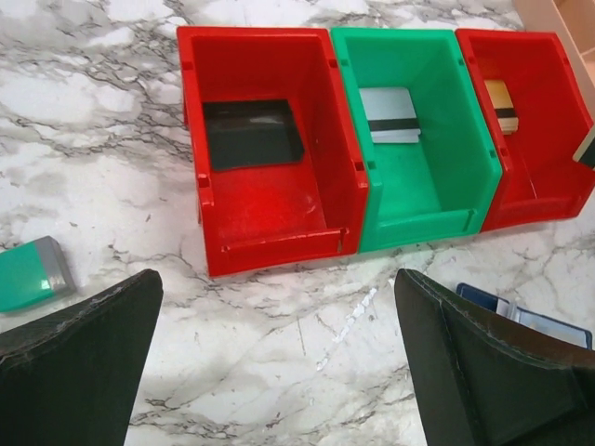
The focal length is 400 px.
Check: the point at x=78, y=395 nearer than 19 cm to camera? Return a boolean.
True

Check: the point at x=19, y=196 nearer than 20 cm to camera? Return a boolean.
False

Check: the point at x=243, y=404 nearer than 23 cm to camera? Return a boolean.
False

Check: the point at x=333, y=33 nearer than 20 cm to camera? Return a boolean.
False

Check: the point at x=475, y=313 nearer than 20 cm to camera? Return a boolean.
True

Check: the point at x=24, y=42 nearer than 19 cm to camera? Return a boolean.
False

